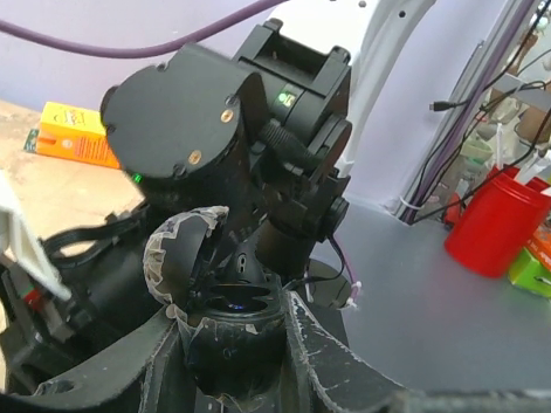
Operator: How long is the red cup at 505,212 at its longest point?
Robot: 0.153 meters
Operator: How wide does the red cup at 505,212 measure?
Robot: 0.097 meters
Operator: Which of the red cup at 505,212 and the orange box at 71,133 is at the greater distance from the camera?
Robot: the red cup
